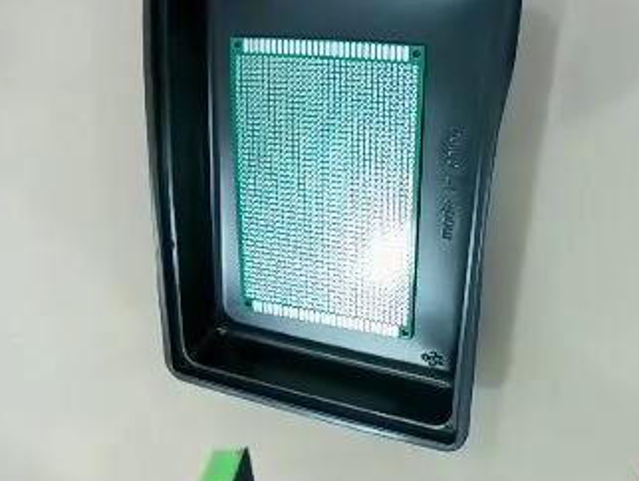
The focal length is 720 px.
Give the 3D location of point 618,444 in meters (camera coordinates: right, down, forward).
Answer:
(0.124, 0.086, 0.271)

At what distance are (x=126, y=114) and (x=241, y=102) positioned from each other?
6.2 centimetres

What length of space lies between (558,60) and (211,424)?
0.25 m

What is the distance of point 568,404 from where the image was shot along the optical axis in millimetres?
274

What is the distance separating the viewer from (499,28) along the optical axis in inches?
8.15

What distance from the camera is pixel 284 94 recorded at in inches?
10.93

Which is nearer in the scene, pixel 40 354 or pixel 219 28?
pixel 219 28

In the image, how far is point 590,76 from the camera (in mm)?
228

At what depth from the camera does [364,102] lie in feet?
0.87

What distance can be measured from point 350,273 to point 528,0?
0.13 meters

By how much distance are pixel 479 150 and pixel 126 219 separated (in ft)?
0.60

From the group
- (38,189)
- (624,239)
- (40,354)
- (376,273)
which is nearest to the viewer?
(624,239)

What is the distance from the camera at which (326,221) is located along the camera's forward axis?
11.40 inches

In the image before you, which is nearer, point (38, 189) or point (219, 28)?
point (219, 28)

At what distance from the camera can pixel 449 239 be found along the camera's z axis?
27.0cm

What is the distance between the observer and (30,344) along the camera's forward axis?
40.1cm

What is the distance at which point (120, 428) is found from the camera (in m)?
0.39

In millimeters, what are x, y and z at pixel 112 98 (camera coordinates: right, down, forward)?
(-96, -65, 313)

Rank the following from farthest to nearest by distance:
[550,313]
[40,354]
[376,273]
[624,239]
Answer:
1. [40,354]
2. [376,273]
3. [550,313]
4. [624,239]

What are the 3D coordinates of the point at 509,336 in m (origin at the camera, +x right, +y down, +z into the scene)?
(0.075, 0.039, 0.274)

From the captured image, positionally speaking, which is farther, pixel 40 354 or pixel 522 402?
pixel 40 354

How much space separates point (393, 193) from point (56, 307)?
0.694 feet

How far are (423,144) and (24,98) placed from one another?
0.682ft
